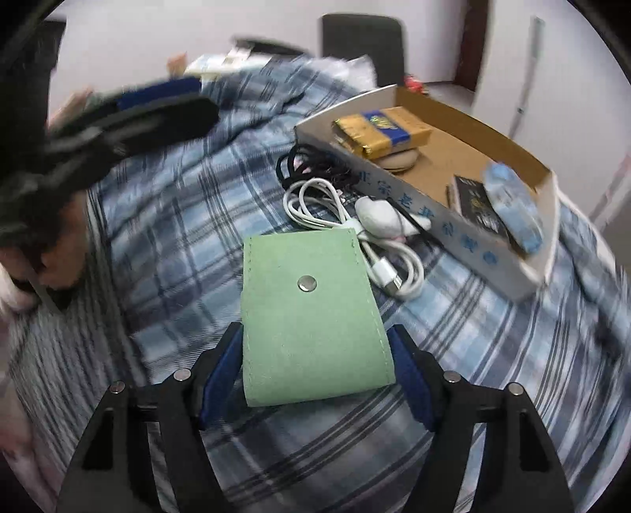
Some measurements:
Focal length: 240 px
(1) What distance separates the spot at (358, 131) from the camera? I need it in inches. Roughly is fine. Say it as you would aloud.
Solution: Seven inches
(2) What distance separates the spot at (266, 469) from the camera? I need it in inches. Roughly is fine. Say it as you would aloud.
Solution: Four inches
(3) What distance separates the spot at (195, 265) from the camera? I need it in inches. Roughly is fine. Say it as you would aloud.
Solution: Seven inches
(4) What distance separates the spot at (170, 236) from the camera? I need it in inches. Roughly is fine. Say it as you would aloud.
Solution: Seven inches
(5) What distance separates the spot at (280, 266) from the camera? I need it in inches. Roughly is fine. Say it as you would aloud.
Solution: Five inches
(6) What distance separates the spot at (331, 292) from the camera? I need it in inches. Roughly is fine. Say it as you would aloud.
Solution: Five inches
